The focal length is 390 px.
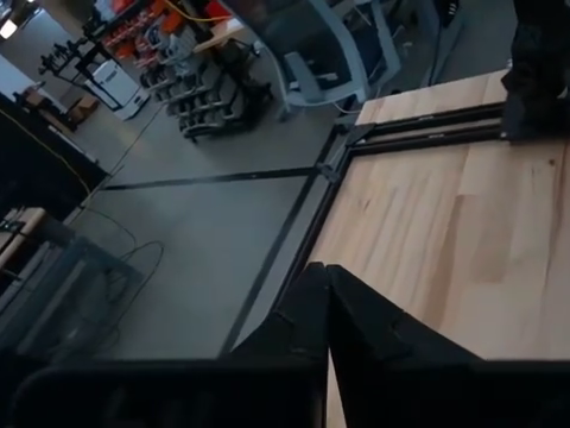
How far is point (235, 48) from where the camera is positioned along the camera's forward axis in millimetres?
3313

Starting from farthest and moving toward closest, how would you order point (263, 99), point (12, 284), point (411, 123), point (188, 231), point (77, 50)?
point (77, 50)
point (263, 99)
point (188, 231)
point (12, 284)
point (411, 123)

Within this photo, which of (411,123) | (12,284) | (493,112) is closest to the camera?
(493,112)

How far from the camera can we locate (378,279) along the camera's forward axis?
62.2 cm

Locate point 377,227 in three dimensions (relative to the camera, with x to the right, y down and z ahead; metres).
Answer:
(0.166, 0.025, 0.690)

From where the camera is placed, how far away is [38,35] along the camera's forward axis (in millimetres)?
4464

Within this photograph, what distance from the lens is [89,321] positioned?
8.851ft

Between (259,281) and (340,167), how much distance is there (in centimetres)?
133.5

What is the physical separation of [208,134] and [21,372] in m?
2.464

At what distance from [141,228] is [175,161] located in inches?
34.57

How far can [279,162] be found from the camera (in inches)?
107.22

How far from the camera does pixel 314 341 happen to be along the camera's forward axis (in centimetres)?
6.4

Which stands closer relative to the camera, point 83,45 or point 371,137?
point 371,137

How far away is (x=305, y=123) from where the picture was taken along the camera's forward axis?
284.8cm

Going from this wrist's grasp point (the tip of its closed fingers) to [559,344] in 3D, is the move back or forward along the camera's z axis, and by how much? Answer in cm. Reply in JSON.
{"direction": "forward", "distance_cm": 31.7}

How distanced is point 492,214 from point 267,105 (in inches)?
120.20

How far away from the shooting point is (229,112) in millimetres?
3282

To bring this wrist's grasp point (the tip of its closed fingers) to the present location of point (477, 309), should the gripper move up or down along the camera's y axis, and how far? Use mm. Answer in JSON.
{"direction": "down", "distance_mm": 106}

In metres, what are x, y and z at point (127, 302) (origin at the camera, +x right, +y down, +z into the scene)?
(-1.103, 0.620, 2.694)

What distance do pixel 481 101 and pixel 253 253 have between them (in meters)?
1.666

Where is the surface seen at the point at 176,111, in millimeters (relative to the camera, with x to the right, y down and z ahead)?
(-995, -941, 3540)

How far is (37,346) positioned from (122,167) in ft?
8.811

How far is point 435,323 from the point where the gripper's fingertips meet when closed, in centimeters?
47.5

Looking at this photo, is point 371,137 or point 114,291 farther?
point 114,291

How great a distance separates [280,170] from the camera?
2640 mm

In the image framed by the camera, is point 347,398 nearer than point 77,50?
Yes

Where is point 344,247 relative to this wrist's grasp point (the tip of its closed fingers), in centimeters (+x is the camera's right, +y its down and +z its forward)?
(9.9, 4.2, 59.7)
